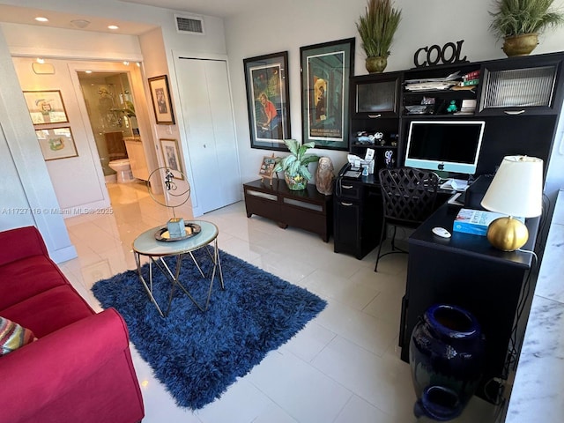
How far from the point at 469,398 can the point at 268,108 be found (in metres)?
3.63

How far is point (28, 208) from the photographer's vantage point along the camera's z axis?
295 centimetres

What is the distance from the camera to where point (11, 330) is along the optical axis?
1188 mm

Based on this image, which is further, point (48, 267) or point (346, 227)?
point (346, 227)

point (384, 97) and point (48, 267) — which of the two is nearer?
point (48, 267)

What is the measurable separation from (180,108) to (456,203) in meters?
3.38

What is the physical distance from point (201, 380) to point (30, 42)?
3.83 meters

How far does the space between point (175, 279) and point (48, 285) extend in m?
0.78

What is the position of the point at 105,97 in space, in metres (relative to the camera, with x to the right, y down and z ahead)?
(-3.70, -2.39, 6.39)

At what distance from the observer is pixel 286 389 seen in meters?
1.69

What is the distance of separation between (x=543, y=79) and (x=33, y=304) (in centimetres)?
348

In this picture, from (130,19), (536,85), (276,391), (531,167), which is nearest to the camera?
(531,167)

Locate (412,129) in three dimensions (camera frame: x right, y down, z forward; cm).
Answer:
(111, -69, 258)

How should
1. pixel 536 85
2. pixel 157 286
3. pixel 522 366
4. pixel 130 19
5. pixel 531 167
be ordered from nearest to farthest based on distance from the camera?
pixel 522 366
pixel 531 167
pixel 536 85
pixel 157 286
pixel 130 19

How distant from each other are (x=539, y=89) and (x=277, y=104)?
267 cm

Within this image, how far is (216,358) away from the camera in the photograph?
190cm

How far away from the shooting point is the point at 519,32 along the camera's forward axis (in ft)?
6.57

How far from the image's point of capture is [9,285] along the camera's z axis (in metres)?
1.98

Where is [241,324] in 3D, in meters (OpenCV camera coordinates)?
(-0.29, 0.81, 2.17)

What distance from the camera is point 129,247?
3.48m

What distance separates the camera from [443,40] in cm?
250

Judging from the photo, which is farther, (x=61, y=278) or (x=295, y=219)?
(x=295, y=219)

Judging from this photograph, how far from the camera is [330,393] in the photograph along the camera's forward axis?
1.65 meters
